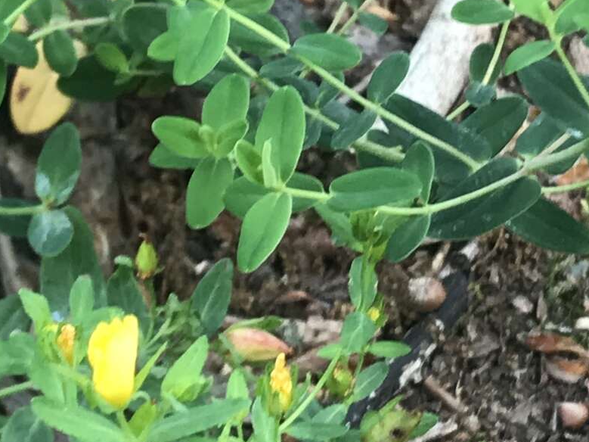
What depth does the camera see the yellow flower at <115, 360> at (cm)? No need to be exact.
31 centimetres from the camera.
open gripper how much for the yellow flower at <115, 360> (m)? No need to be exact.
It's about 0.01 metres across.
